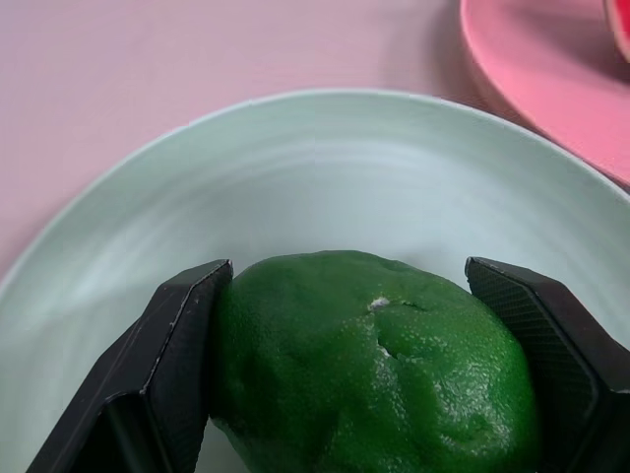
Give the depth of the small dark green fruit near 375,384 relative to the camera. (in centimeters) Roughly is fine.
Roughly 6 cm from the viewpoint.

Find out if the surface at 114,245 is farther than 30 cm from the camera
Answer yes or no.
no

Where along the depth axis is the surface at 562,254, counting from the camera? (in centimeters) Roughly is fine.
Somewhere near 13 cm.

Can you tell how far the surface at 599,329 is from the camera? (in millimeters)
Around 66 mm.

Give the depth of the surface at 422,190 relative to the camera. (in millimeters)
Somewhere near 144 mm.

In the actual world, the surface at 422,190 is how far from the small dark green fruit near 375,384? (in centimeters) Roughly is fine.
Best guess: 10 cm.

